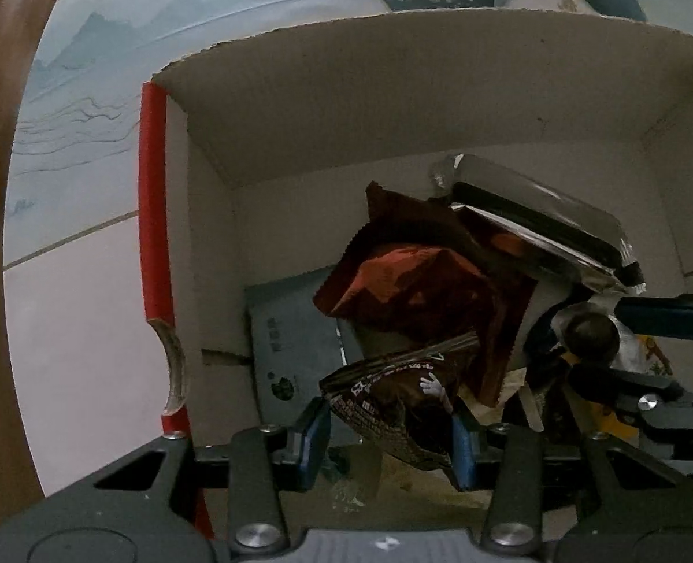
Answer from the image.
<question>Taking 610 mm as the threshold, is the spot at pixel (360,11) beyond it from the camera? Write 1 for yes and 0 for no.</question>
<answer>0</answer>
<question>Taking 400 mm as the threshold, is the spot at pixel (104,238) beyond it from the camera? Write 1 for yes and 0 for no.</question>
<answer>0</answer>
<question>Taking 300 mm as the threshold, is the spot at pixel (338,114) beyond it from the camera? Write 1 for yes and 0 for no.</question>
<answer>0</answer>
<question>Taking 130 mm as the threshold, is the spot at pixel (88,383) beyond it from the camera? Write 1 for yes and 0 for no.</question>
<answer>1</answer>
